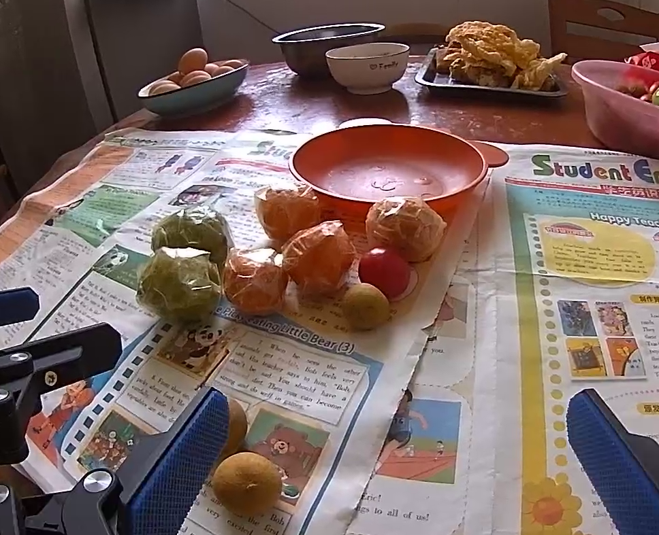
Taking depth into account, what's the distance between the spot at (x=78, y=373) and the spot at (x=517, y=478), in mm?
176 millimeters

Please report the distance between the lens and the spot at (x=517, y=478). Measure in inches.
5.6 inches

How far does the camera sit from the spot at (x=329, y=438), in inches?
6.7 inches

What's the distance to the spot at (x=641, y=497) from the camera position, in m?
0.056 meters

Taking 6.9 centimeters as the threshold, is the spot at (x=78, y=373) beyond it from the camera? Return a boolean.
True

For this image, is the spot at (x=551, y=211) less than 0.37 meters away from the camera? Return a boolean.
True

